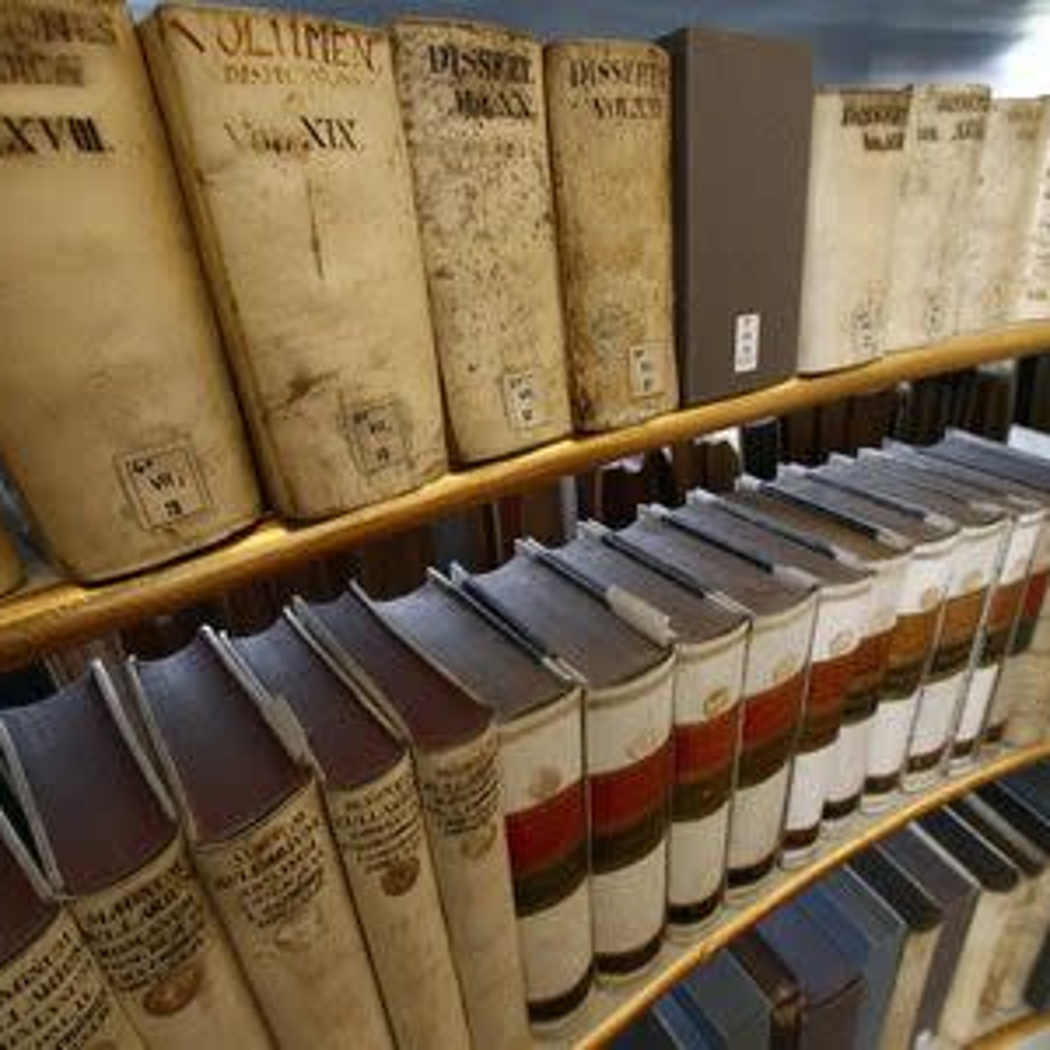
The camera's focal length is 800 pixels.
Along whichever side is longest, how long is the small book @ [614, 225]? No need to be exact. Measured along its longest side, the small book @ [614, 225] is about 21 cm.
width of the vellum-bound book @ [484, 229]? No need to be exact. From the image, the width of the vellum-bound book @ [484, 229] is estimated at 7 cm.
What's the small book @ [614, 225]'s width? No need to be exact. The span of the small book @ [614, 225] from edge to edge is 6 cm.
